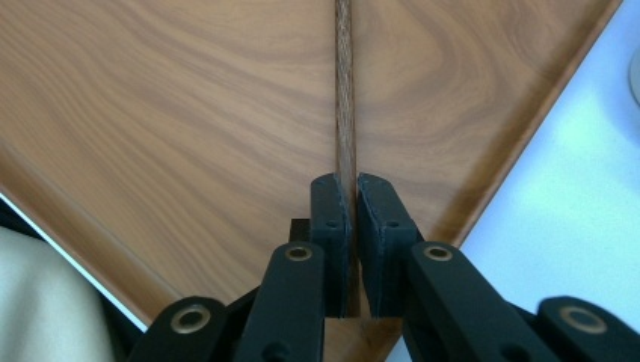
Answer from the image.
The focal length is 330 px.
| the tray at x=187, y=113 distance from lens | 13.7 cm |
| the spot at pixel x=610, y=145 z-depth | 12.0 cm |
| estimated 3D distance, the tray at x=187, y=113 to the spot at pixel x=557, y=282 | 15.3 cm |
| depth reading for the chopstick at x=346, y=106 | 12.1 cm |
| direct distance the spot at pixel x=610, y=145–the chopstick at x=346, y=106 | 9.9 cm |
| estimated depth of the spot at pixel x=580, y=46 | 11.6 cm |
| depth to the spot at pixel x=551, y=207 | 11.8 cm |
